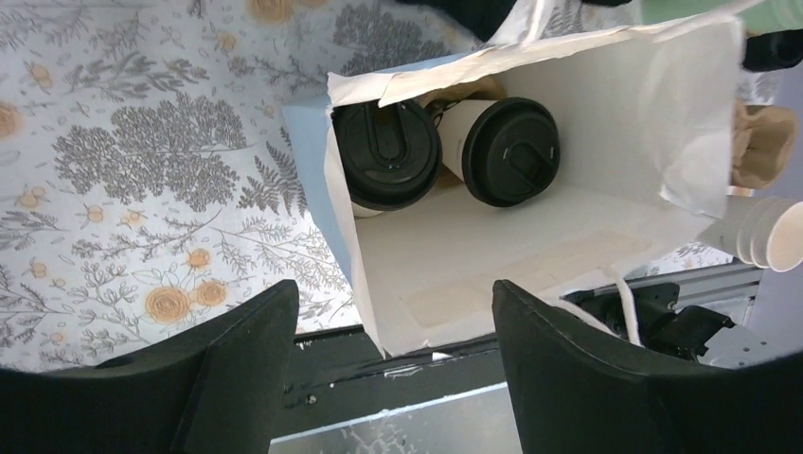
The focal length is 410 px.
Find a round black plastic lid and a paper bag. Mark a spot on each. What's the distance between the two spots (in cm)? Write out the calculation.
Round black plastic lid: at (511, 148), depth ≈ 31.5 cm
Paper bag: at (633, 85), depth ≈ 26.0 cm
Offset across the image ≈ 7.1 cm
Depth offset = 31.5 − 26.0 = 5.5 cm
Straight-line distance = √(offset across the image² + depth offset²) = √(7.1² + 5.5²) = 9.0 cm
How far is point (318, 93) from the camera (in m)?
0.40
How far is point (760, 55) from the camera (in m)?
0.54
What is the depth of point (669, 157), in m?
0.25
